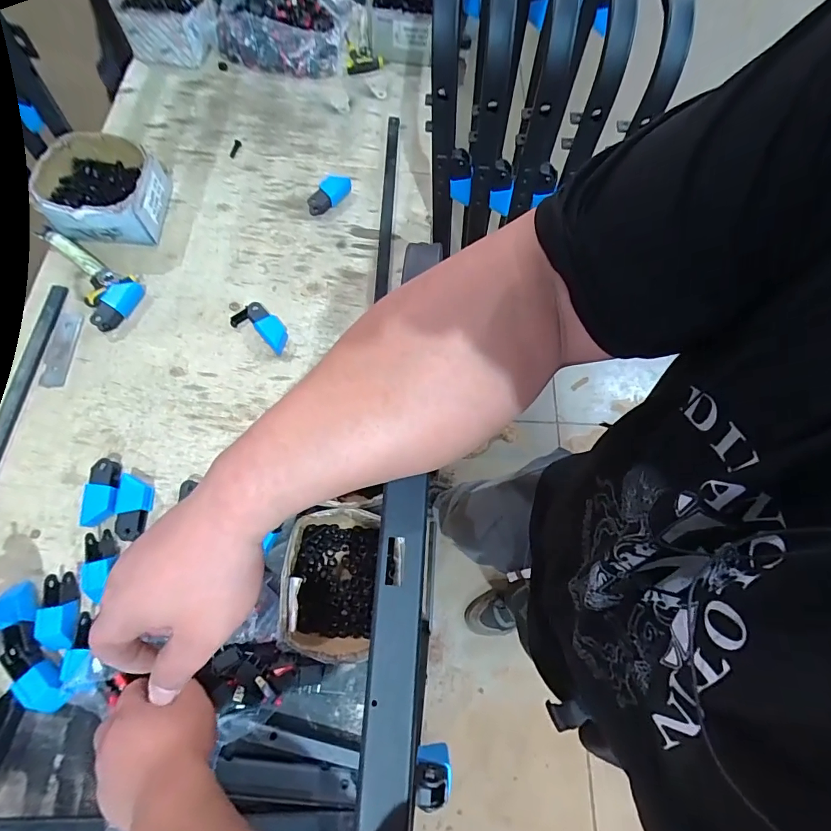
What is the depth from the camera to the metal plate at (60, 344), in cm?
65.9
